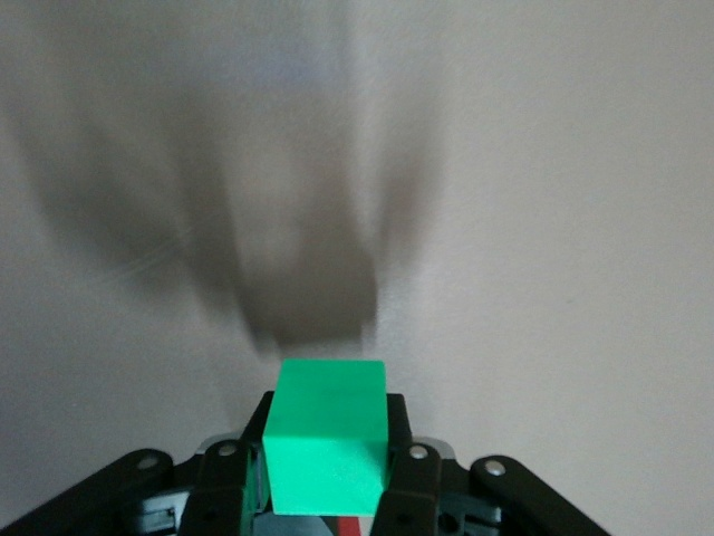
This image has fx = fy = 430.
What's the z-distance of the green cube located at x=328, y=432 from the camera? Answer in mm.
118 mm

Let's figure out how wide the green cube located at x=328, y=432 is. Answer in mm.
34 mm

